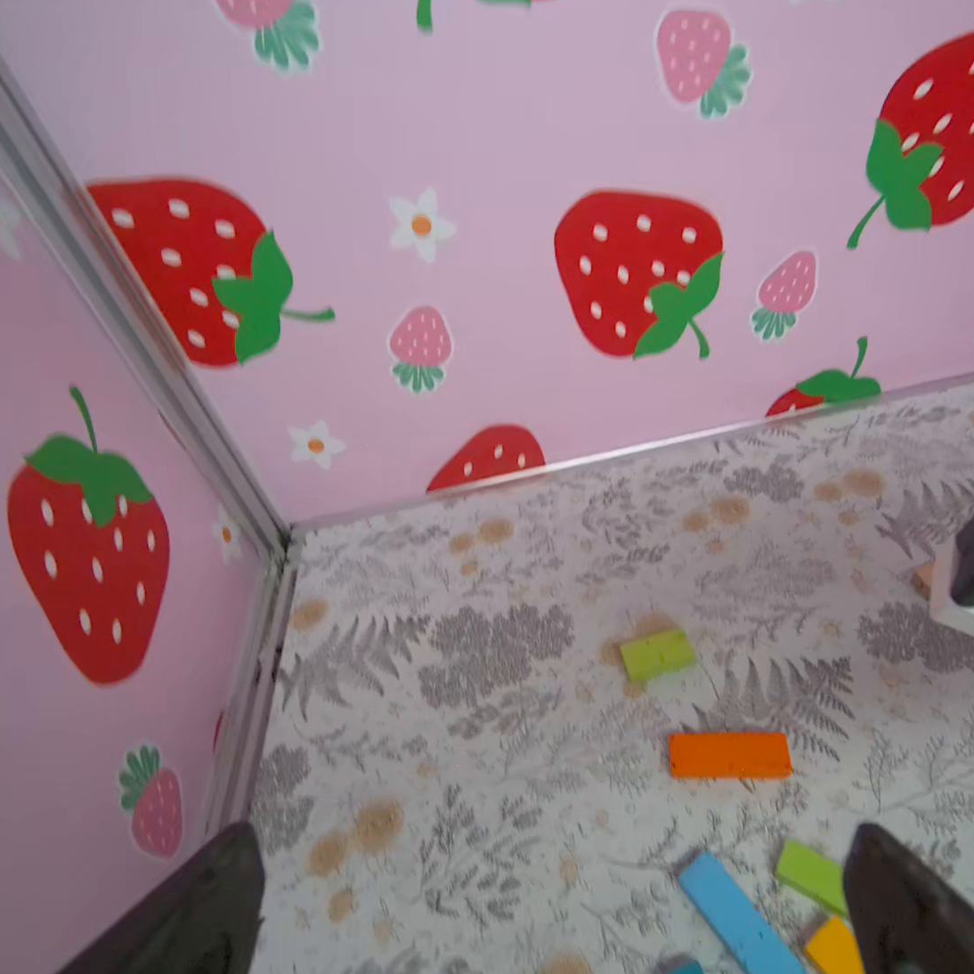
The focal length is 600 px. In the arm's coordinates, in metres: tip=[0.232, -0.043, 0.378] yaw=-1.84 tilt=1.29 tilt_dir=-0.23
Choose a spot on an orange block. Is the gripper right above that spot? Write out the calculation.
Orange block: pixel (726, 756)
Spot straight below the gripper: below the image
Offset right in the image: about 0.072 m
Offset up in the image: about 0.174 m
Image right, in the arm's axes = (cos(yaw), sin(yaw)) = (cos(-1.84), sin(-1.84)) = (-0.266, -0.964)
Image up, in the arm's axes = (-sin(yaw), cos(yaw)) = (0.964, -0.266)
Move = offset right * image right + offset up * image up = 0.072 * (-0.266, -0.964) + 0.174 * (0.964, -0.266) = (0.149, -0.116) m
Target = tip + move = (0.232, -0.043) + (0.149, -0.116) = (0.381, -0.159) m
Length of the move = sqrt(0.149^2 + (-0.116)^2) = 0.189 m
Lined up (within 0.02 m)? 0.189 >= 0.02, so no
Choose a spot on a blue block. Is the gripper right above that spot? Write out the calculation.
Blue block: pixel (762, 952)
Spot straight below the gripper: below the image
Offset right in the image: about 0.071 m
Offset up in the image: about 0.059 m
Image right, in the arm's axes = (cos(yaw), sin(yaw)) = (cos(-1.84), sin(-1.84)) = (-0.266, -0.964)
Image up, in the arm's axes = (-sin(yaw), cos(yaw)) = (0.964, -0.266)
Move = offset right * image right + offset up * image up = 0.071 * (-0.266, -0.964) + 0.059 * (0.964, -0.266) = (0.038, -0.084) m
Target = tip + move = (0.232, -0.043) + (0.038, -0.084) = (0.270, -0.127) m
Length of the move = sqrt(0.038^2 + (-0.084)^2) = 0.092 m
Lined up (within 0.02 m)? 0.092 >= 0.02, so no
